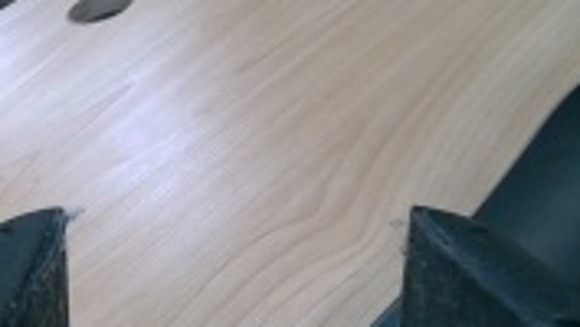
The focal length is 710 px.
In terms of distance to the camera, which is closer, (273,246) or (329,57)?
(273,246)

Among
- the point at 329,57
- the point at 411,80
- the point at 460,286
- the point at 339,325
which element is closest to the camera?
the point at 460,286

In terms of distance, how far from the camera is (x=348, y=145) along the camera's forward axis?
343 mm

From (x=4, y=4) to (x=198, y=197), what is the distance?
191.0cm

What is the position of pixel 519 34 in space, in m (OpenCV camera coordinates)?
(0.114, -0.065, 0.394)

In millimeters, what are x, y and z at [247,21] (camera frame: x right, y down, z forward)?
(-28, -88, 453)

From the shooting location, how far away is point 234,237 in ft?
1.001

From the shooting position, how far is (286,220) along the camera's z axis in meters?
0.309

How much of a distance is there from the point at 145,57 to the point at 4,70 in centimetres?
10.1

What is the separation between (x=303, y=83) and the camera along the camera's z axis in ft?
1.277

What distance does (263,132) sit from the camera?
0.360 meters

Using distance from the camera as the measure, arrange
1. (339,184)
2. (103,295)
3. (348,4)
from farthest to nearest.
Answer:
1. (348,4)
2. (339,184)
3. (103,295)

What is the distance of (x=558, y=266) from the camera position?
14.3 centimetres

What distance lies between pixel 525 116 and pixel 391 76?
70mm

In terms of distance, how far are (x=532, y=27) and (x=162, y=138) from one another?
19.8 cm

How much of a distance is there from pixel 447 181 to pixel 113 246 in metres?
0.146

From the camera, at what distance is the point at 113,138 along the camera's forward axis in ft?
1.227

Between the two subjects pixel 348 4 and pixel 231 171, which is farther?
pixel 348 4

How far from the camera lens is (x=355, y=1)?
449mm

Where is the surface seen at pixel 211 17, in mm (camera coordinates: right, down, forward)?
(-52, -93, 464)

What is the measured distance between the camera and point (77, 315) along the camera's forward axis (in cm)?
28.1

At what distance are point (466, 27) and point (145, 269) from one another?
0.728ft

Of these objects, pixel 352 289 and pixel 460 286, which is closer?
pixel 460 286
